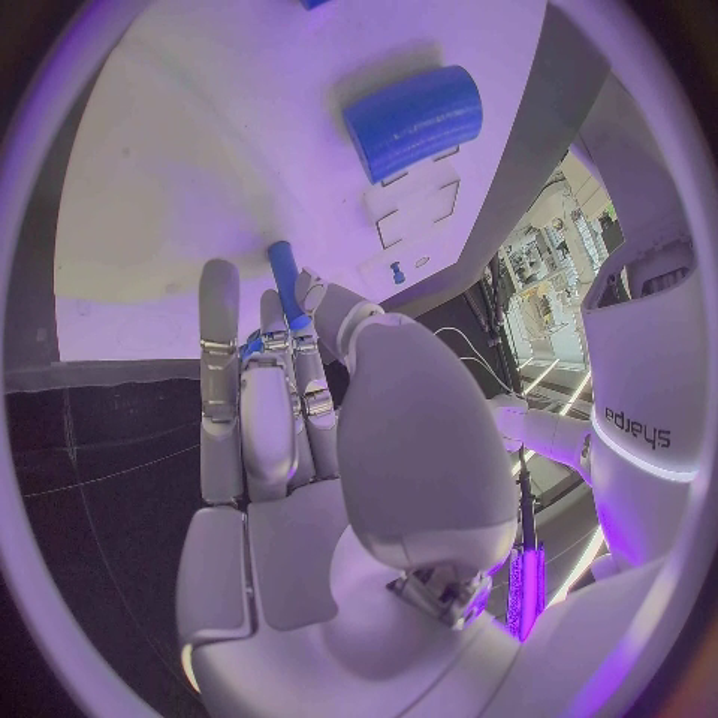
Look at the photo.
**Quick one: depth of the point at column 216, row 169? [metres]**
0.065 m

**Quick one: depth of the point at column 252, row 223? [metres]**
0.104 m

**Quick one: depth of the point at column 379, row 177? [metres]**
0.080 m

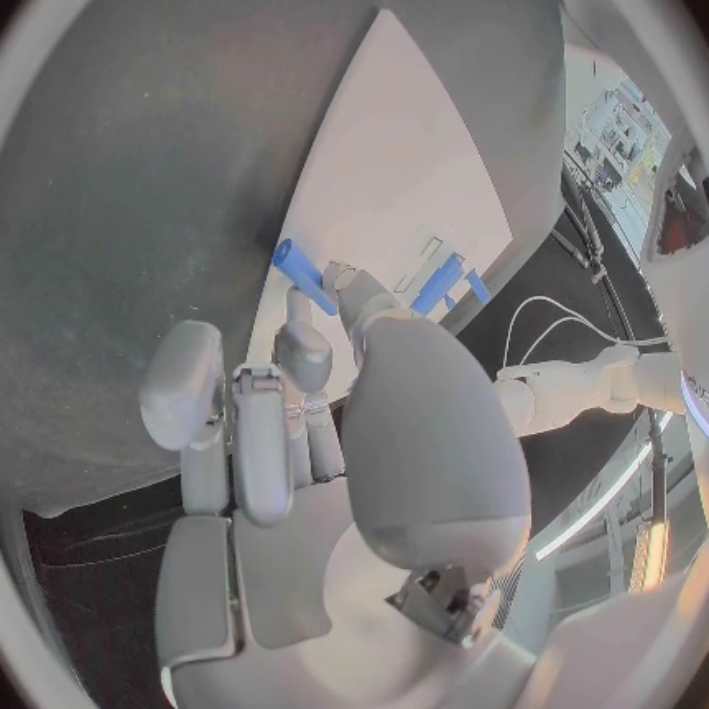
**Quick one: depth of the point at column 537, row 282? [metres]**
0.570 m

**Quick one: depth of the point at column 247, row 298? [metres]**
0.132 m

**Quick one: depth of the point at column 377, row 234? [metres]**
0.146 m

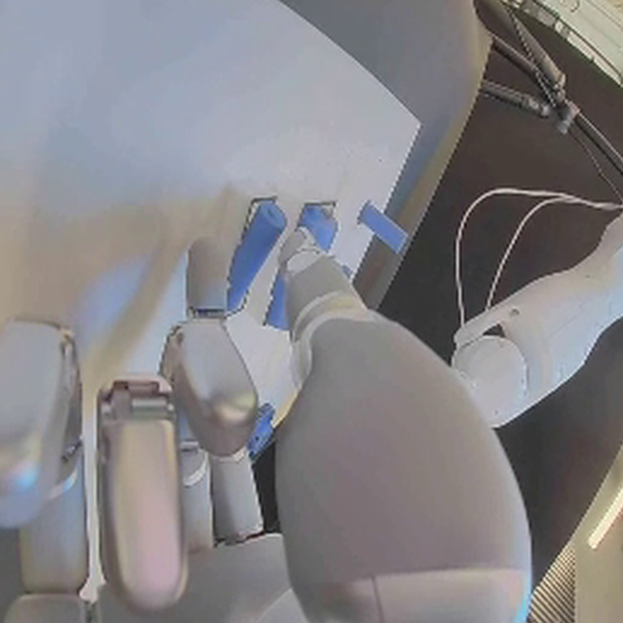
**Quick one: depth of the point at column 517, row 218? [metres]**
0.620 m

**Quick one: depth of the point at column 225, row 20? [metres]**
0.094 m

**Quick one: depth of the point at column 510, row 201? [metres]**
0.624 m

